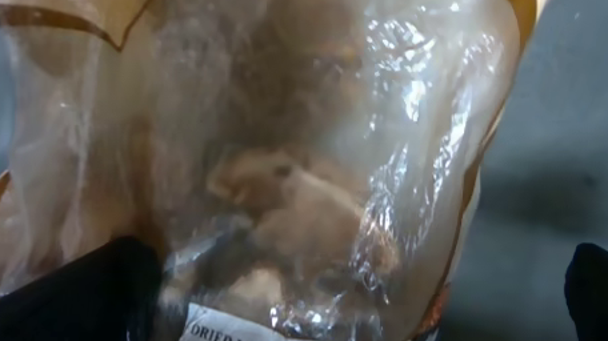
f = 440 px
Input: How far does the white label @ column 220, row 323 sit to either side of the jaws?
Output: Left 2.7 centimeters.
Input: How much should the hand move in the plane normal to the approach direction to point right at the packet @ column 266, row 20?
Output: Left 2.0 centimeters, then up 4.7 centimeters.
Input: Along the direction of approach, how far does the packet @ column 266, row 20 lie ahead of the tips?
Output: 2.5 centimeters.
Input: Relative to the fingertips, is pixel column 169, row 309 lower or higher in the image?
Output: Lower.
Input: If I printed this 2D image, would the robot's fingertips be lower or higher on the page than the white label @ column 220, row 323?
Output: Higher.
